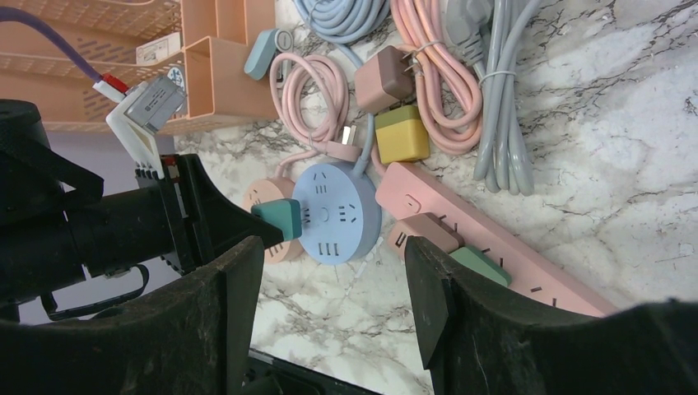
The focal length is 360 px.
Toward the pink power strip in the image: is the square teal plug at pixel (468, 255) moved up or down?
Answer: up
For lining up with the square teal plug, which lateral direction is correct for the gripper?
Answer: right
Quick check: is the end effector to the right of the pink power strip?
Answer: No.
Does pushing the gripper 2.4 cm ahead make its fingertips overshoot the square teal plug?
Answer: No.
